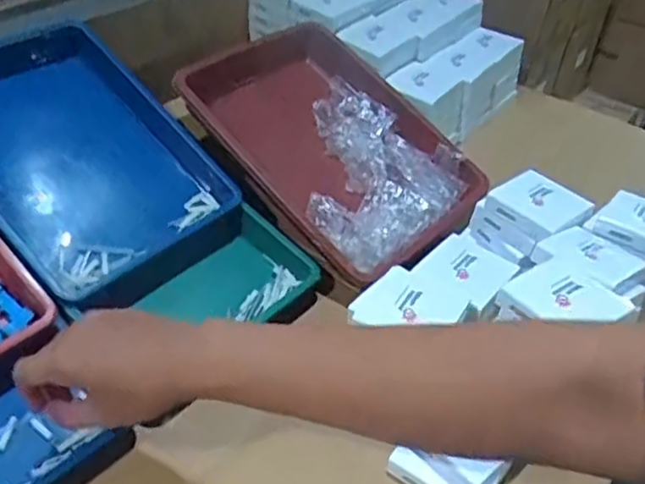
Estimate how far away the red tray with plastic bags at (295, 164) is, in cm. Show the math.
Edge pixels: (231, 47), (432, 244)
Actual size: about 34.4 cm
Apparent size = sqrt((432 - 231)^2 + (244 - 47)^2) = 281 px
Focal length: about 660 px
Distance from the camera = focal length * actual size / apparent size = 660 * 34.4 / 281 = 80.8 cm
